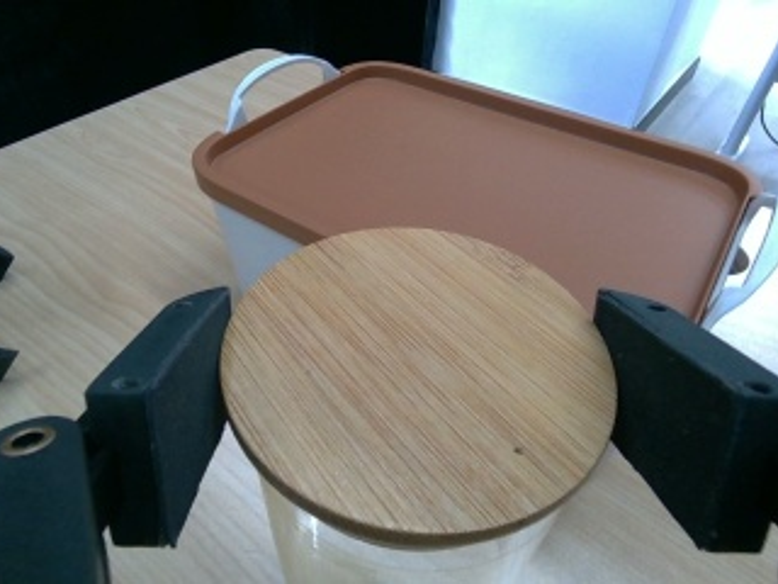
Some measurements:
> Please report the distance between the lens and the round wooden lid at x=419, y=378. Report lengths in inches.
2.9 inches
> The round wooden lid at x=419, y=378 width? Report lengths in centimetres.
5.5 centimetres
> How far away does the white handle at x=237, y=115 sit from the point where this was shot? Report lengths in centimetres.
29.9 centimetres
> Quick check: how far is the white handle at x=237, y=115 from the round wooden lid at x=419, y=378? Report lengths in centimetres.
26.3 centimetres
